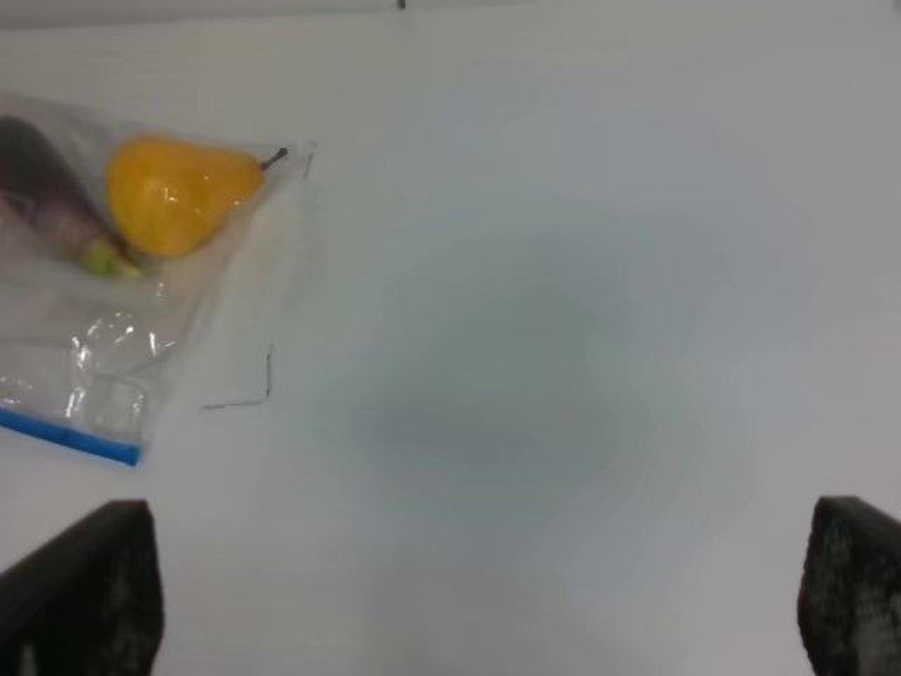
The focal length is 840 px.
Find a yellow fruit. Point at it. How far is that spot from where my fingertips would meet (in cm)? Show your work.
Where the fingertips would meet: at (480, 561), depth ≈ 12.0 cm
Yellow fruit: at (175, 190), depth ≈ 50.0 cm
Forward = object depth - fingertip depth = 50.0 - 12.0 = 38.0 cm
Right of the fingertips ≈ -16.4 cm
Down from the fingertips ≈ -12.0 cm
Straight-line distance = sqrt(forward^2 + right^2 + down^2) = sqrt(38.0^2 + (-16.4)^2 + (-12.0)^2) = 43.1 cm
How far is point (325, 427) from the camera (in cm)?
44.8
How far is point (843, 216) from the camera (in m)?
0.499
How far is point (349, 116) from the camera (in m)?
0.616
